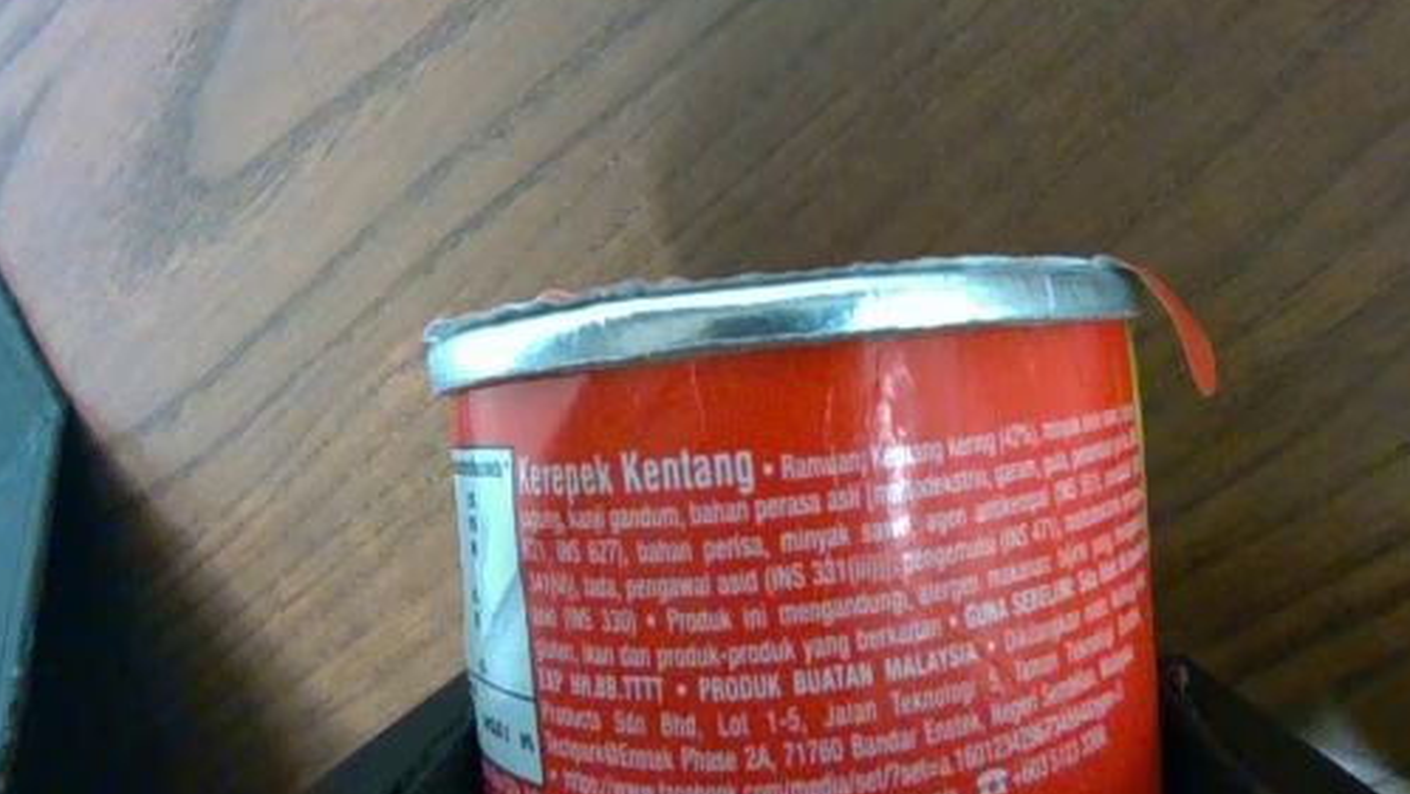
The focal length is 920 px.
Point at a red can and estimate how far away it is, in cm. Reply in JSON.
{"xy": [803, 467], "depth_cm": 6.3}
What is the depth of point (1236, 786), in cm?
7.1
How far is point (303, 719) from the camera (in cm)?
16.9
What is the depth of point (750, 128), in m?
0.13
